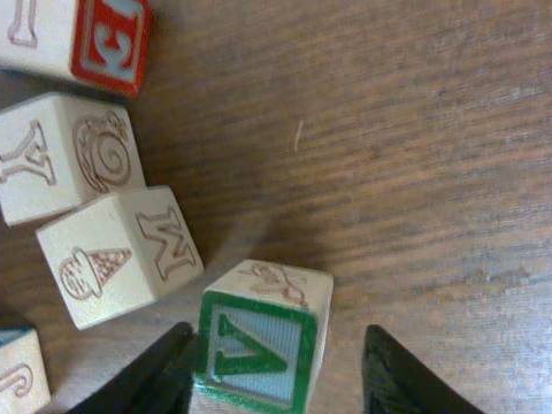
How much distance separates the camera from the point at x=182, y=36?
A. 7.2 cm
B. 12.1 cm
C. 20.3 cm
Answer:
B
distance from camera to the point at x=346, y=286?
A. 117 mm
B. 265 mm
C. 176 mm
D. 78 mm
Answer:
A
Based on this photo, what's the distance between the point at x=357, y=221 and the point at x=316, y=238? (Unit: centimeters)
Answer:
1.4 cm.
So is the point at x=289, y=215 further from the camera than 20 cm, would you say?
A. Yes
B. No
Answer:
B
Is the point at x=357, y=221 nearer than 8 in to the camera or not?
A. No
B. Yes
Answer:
B
